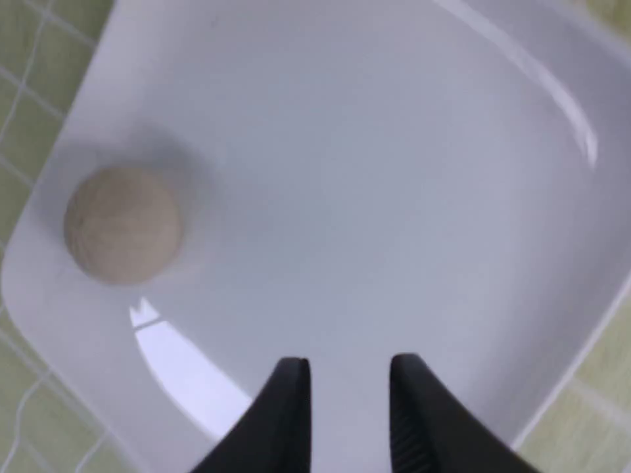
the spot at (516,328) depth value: 226 millimetres
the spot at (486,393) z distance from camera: 233 millimetres
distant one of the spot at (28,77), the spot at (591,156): The spot at (28,77)
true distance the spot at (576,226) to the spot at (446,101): 67 millimetres
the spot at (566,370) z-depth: 223 millimetres
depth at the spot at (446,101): 232 millimetres
